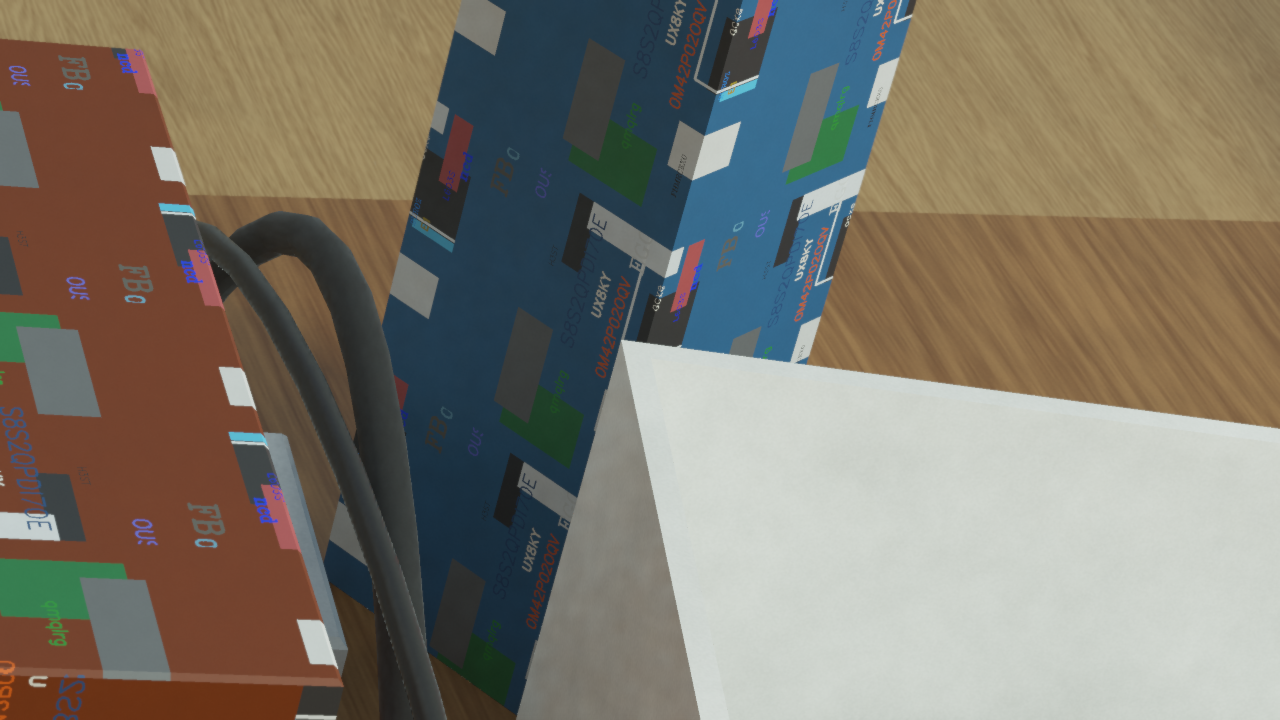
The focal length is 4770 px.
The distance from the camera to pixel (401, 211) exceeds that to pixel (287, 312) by 39.5 centimeters.
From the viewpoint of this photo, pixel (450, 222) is 109.6 centimeters away.
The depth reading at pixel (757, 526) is 107.5 centimeters.
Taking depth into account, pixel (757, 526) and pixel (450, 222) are 10.0 centimeters apart.
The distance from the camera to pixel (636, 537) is 101.1 centimeters.
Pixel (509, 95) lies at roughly 107.3 centimeters from the camera.
